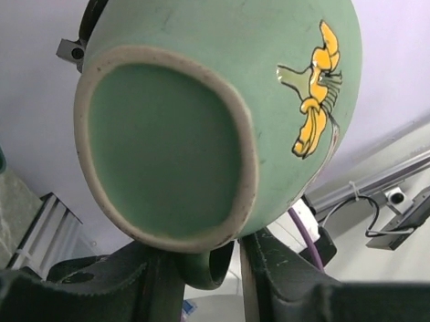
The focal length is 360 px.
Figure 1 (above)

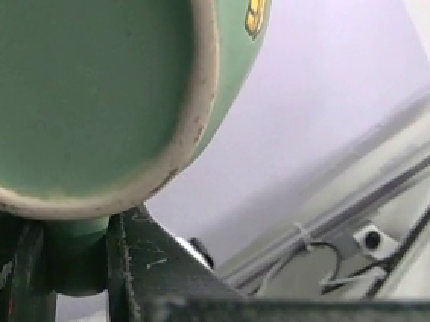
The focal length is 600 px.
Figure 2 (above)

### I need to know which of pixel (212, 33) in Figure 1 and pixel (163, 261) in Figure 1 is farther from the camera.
pixel (163, 261) in Figure 1

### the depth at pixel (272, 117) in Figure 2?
883 mm

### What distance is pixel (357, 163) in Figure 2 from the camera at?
964 mm

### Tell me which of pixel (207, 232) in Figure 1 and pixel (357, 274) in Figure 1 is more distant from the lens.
pixel (357, 274) in Figure 1

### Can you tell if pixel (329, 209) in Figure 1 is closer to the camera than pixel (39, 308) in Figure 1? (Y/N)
N

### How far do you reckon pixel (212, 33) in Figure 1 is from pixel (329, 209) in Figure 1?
736 mm

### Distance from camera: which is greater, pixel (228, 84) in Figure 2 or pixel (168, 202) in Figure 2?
pixel (168, 202) in Figure 2

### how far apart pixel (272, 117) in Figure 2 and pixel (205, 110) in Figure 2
805 mm

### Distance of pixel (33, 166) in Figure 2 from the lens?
84 mm

